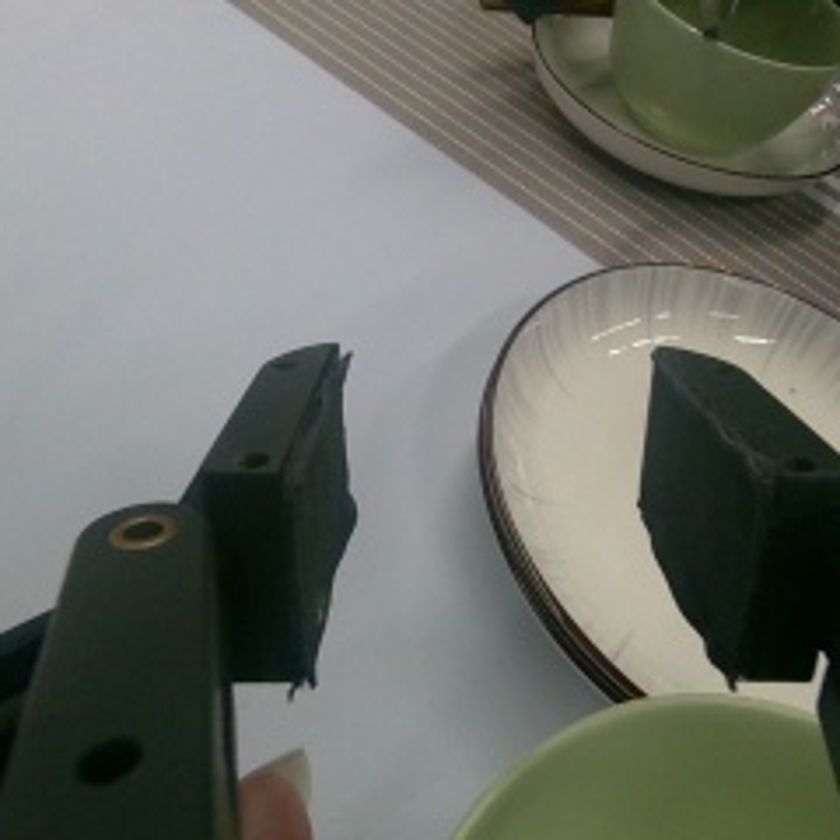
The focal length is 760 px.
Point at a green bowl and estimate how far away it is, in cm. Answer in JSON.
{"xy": [680, 764], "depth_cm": 13.6}
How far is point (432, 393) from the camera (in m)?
0.270
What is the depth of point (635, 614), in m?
0.219
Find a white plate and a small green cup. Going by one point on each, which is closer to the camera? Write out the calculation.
White plate: pixel (764, 169), depth ≈ 38.5 cm
Small green cup: pixel (719, 92), depth ≈ 34.5 cm
Compare the depths: 34.5 < 38.5
Answer: small green cup
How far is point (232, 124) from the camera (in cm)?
33.6
